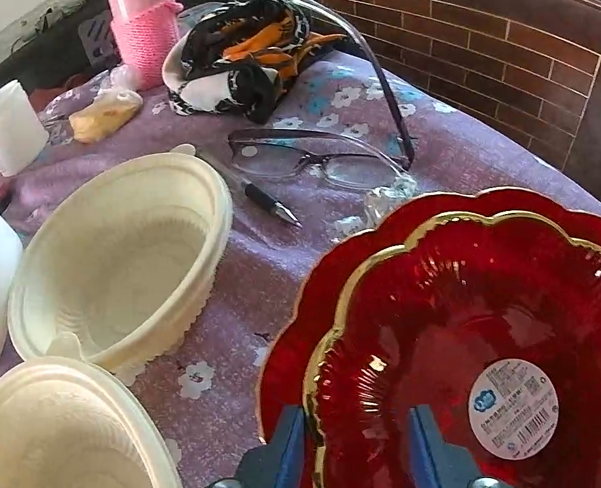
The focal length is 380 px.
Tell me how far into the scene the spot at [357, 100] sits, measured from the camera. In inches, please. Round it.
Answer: ~12 in
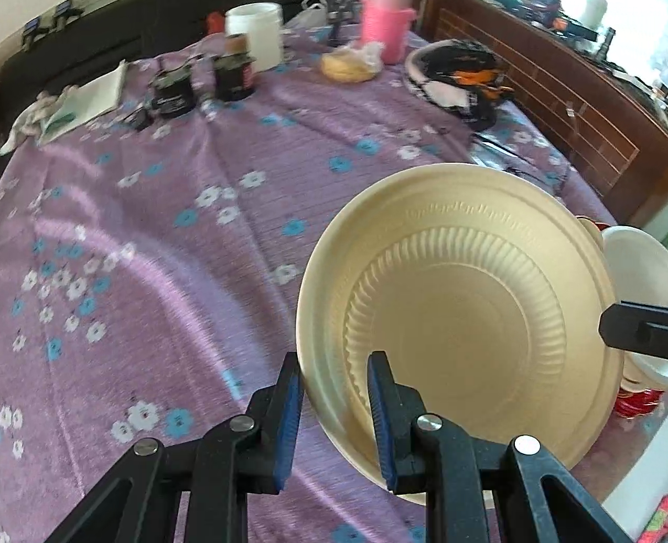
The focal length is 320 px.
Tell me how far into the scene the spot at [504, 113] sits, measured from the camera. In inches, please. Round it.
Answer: ~16 in
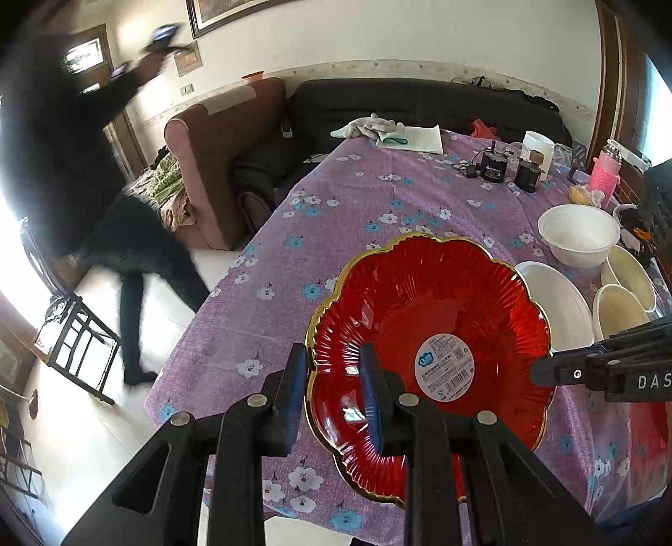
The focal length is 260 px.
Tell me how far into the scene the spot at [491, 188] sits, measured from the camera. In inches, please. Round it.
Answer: ~17 in
